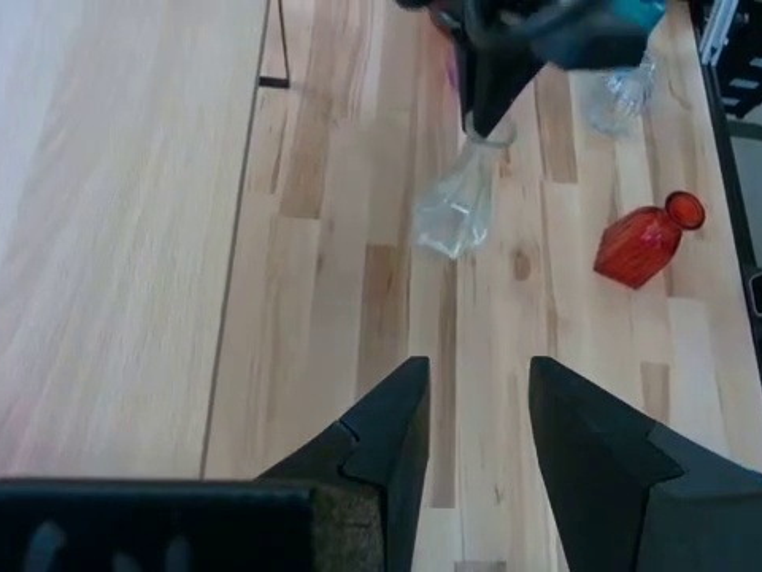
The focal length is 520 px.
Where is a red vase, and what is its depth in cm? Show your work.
Location: (638, 243)
Edge pixels: (607, 275), (689, 193)
Span in pixels = √((689 - 607)² + (275 - 193)²) = 116 px
True span ≈ 11.3 cm
Depth = focal length · true span / span in pixels = 520 · 11.3 / 116 = 50.7 cm
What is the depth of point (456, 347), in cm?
47.0
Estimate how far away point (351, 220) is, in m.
0.49
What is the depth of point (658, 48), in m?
0.65
